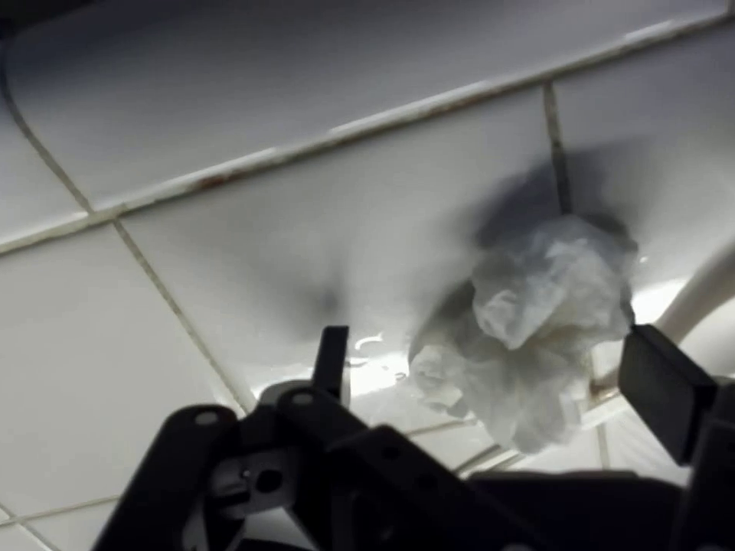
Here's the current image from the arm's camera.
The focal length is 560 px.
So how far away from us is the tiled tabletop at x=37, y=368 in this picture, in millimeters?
177 millimeters
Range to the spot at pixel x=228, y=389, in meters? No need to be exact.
0.18 meters
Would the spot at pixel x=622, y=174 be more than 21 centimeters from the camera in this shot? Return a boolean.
false
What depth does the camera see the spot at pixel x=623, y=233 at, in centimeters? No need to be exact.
15 centimeters
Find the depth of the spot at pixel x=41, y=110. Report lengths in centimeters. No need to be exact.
13 centimeters
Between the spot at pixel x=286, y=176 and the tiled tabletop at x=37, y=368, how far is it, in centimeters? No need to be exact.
11 centimeters
